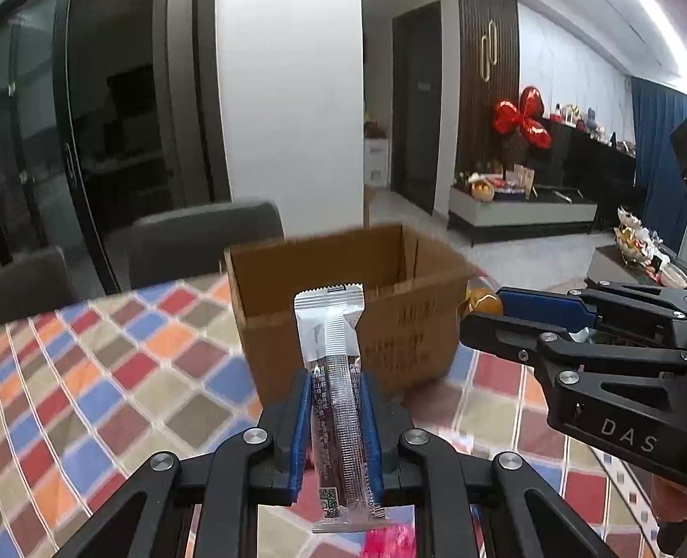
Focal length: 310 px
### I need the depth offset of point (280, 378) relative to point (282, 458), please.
18.8 cm farther.

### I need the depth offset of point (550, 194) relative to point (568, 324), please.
232.3 cm farther.

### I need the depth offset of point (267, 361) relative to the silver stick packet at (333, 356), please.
12.2 cm farther.

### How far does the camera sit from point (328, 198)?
Close to 137.7 cm.

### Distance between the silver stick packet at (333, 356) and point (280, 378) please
Around 15.6 cm.

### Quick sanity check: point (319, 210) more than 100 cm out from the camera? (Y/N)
Y.

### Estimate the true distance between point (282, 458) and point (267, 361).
Somewhere around 18.0 cm.

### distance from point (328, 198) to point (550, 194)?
It comes to 238.3 cm.

